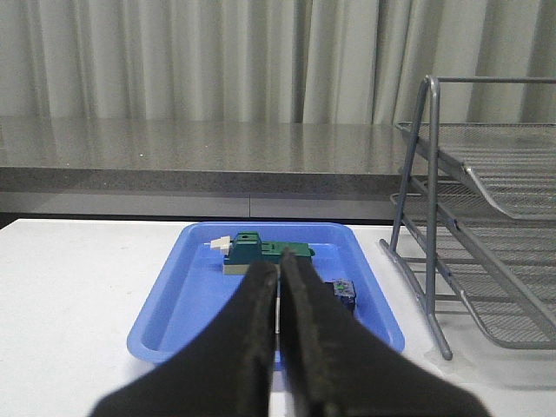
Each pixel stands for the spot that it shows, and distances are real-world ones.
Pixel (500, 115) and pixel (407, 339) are 111cm apart.
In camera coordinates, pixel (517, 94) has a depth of 129cm.
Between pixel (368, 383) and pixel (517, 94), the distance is 145cm.
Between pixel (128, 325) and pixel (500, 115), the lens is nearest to pixel (128, 325).
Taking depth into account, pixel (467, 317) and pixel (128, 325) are 38cm apart.
